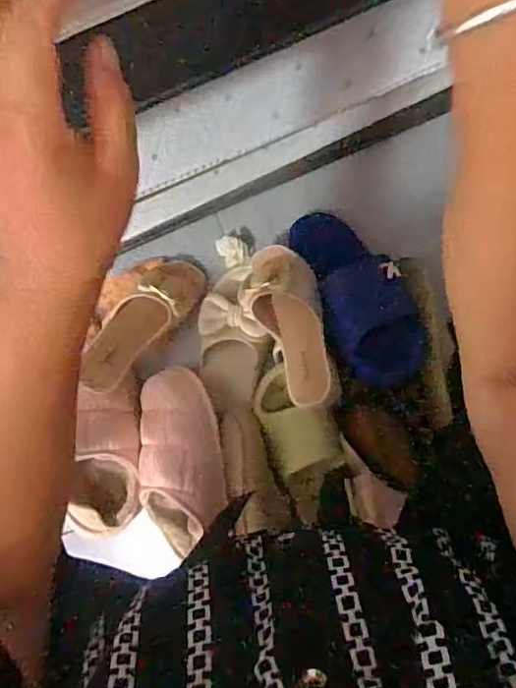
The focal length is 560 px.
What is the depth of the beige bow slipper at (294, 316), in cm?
70.4
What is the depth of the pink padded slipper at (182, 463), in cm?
76.4
